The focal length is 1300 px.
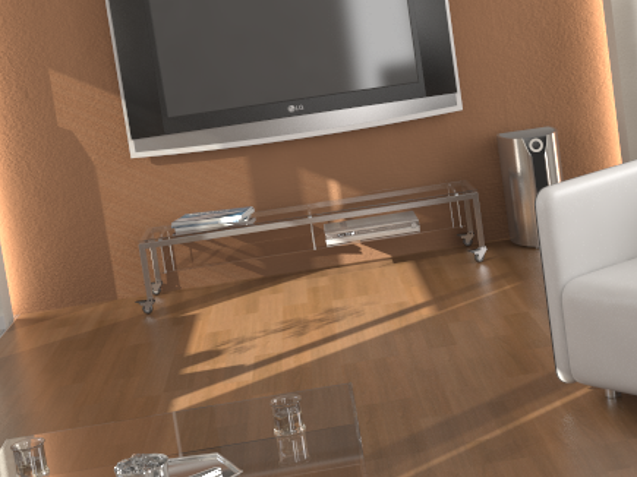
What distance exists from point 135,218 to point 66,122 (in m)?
0.56

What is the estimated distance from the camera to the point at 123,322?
19.4 feet

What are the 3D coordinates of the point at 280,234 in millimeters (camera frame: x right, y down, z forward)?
(-183, -21, 6392)

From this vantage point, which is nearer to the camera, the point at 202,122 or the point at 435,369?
the point at 435,369

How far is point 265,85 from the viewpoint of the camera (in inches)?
243

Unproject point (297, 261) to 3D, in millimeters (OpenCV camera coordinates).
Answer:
(-97, 108, 6416)

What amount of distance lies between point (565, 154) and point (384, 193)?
94 cm

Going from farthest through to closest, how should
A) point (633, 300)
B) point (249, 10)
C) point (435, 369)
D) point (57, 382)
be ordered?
point (249, 10), point (57, 382), point (435, 369), point (633, 300)

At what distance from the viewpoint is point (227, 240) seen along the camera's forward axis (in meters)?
6.39

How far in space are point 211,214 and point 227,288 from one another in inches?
15.2

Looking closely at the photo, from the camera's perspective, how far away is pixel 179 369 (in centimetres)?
502

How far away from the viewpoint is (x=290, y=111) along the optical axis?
619 cm

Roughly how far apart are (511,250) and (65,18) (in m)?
2.38

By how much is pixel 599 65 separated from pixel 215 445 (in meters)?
3.74

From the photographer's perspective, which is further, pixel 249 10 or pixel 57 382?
pixel 249 10

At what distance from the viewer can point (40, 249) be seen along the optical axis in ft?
20.9

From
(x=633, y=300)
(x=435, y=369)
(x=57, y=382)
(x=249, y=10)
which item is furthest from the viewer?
(x=249, y=10)

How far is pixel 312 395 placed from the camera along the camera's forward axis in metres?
3.43

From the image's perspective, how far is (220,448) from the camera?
3.15 meters

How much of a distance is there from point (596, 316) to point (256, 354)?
167cm

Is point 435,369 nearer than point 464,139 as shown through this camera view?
Yes

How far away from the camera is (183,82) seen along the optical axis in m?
6.15

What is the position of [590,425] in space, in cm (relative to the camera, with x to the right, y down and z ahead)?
(78, 54, 374)
